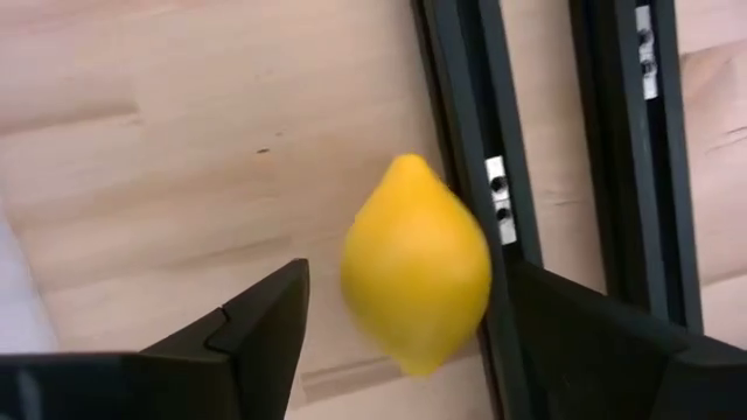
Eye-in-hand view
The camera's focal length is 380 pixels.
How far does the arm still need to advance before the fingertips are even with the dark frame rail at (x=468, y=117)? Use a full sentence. Counting only the direction the gripper points, the dark frame rail at (x=468, y=117) is ahead of the jaw tips by 2 cm.
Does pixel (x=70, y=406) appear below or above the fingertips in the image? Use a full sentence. In the image, pixel (x=70, y=406) is below the fingertips.
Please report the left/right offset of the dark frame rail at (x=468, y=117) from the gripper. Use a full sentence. For the fingers to line up with the dark frame rail at (x=468, y=117), the hand should shift 2 cm right.
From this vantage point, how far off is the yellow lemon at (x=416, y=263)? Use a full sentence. Relative to the camera, the yellow lemon at (x=416, y=263) sits at a depth of 10 cm.
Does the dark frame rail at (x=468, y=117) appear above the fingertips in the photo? Yes.
